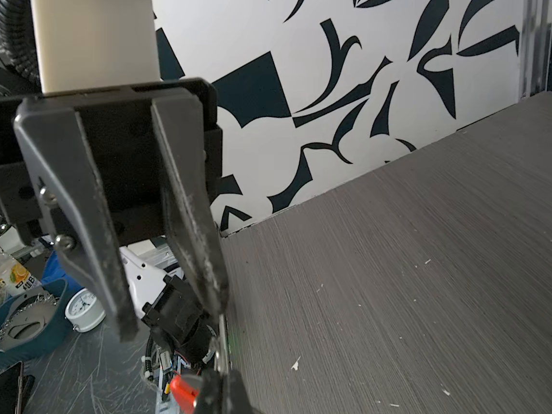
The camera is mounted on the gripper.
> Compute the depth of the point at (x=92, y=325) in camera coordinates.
65.0 cm
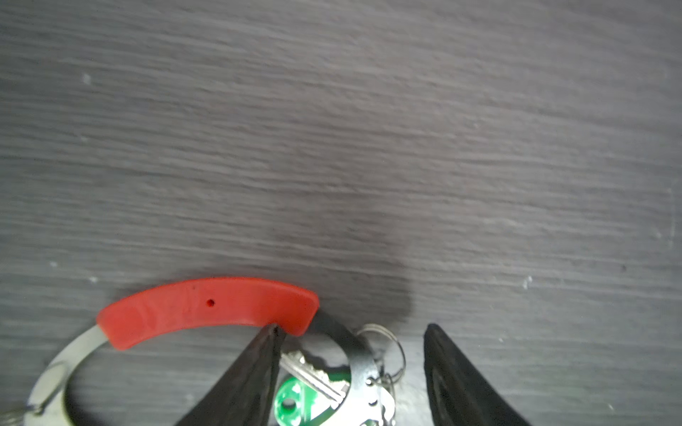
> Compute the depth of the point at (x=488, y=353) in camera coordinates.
11.2 cm
